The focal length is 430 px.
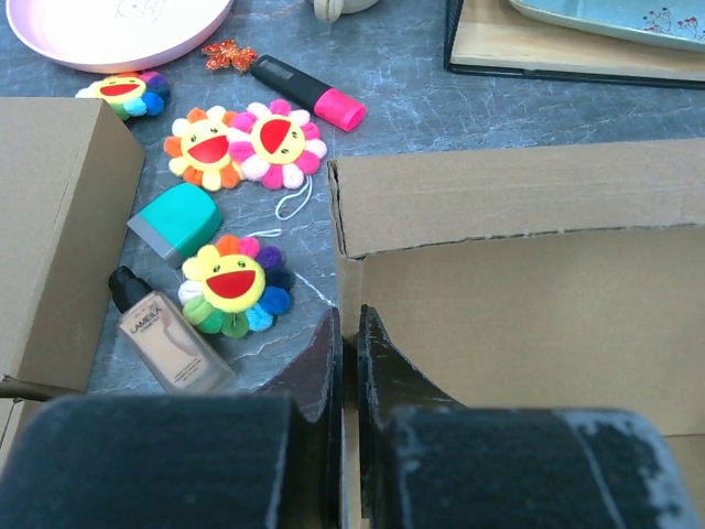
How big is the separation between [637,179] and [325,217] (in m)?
0.219

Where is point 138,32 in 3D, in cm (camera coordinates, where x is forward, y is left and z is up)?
(38.3, 19.7, 20.9)

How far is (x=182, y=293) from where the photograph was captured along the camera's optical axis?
0.886 ft

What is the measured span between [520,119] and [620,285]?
0.667 ft

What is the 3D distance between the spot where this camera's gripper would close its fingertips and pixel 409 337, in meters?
0.054

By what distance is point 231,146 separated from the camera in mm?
308

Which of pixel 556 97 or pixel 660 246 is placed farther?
pixel 556 97

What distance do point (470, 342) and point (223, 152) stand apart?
0.729 feet

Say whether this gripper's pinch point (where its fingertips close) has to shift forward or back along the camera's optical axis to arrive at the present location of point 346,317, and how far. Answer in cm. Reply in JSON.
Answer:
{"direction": "back", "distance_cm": 3.6}

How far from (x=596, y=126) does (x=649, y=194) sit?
27.3cm

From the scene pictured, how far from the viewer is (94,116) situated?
10.69 inches

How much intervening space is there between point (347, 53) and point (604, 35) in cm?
21.7

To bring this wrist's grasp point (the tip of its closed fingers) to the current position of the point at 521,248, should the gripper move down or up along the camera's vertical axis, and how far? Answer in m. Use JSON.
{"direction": "up", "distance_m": 0.026}

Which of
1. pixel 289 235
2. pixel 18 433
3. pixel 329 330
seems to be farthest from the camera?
pixel 289 235

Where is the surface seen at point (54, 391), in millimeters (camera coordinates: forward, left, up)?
(236, 168, -69)

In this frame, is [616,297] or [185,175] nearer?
[616,297]

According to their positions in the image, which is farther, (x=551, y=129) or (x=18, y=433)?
(x=551, y=129)

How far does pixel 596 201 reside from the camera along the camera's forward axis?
0.369 feet

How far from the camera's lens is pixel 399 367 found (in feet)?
0.309

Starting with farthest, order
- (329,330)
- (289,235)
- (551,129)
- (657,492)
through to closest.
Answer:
(551,129) → (289,235) → (329,330) → (657,492)

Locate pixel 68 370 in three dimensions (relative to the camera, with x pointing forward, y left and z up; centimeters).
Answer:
(24.7, 16.8, -6.1)

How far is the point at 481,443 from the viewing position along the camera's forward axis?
0.103 ft

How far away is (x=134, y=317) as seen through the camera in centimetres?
25.3

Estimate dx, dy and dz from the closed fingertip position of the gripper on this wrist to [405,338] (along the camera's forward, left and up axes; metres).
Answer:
(0.046, -0.023, -0.014)

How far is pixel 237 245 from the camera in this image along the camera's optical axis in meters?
0.288

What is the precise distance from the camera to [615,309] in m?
0.195

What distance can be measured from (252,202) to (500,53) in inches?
9.34
